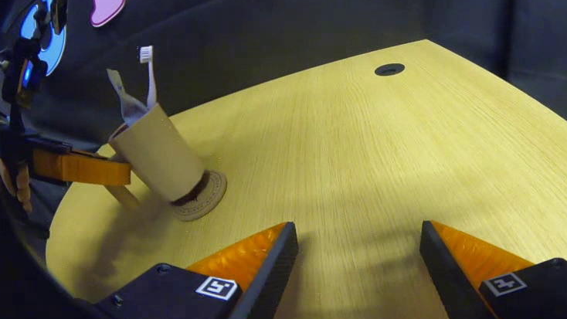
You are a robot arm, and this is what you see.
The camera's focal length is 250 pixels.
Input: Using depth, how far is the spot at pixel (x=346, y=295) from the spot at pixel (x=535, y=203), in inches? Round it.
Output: 6 in
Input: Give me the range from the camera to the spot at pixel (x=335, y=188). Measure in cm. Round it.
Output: 23 cm
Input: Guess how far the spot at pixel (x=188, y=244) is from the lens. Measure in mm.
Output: 241 mm
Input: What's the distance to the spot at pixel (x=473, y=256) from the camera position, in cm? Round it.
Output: 9 cm
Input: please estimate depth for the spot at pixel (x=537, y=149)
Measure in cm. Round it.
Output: 14 cm
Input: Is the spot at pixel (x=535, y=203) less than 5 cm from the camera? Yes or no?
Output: No
